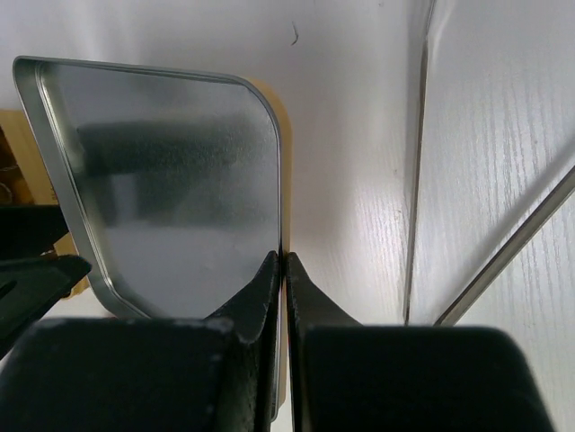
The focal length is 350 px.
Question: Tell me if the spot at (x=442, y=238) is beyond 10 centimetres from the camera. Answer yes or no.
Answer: yes

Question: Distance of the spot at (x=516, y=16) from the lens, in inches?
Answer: about 7.9 inches

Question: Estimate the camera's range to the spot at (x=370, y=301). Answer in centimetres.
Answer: about 28.7 centimetres

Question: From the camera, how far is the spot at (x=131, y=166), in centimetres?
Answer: about 20.2 centimetres

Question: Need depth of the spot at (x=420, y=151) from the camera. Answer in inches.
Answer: about 9.4 inches

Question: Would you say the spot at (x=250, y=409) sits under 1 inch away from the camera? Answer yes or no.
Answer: no

